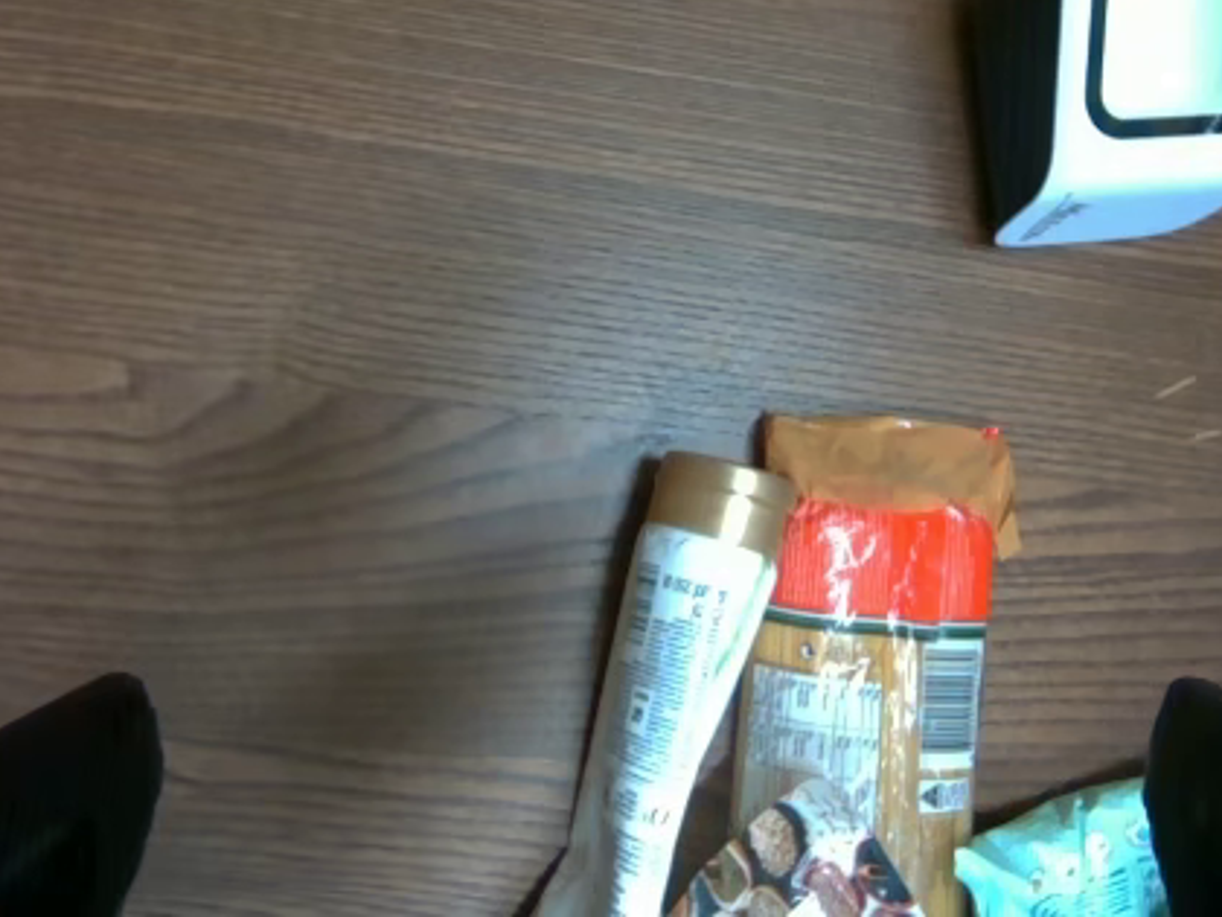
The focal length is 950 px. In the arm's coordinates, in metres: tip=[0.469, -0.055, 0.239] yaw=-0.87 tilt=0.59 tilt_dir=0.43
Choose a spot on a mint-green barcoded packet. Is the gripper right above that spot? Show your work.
Mint-green barcoded packet: pixel (1066, 863)
Spot straight below the gripper: (516, 562)
Offset right in the image ≈ 0.199 m
Offset up in the image ≈ -0.107 m
Image right, in the arm's axes = (cos(yaw), sin(yaw)) = (cos(-0.87), sin(-0.87)) = (0.645, -0.764)
Image up, in the arm's axes = (-sin(yaw), cos(yaw)) = (0.764, 0.645)
Move = offset right × image right + offset up × image up = 0.199 × (0.645, -0.764) + (-0.107) × (0.764, 0.645) = (0.047, -0.221) m
Goal = tip + move = (0.469, -0.055) + (0.047, -0.221) = (0.516, -0.276) m
Distance to move = √(0.047² + (-0.221)²) = 0.226 m
Lined up (within 0.02 m)? 0.226 ≥ 0.02, so no
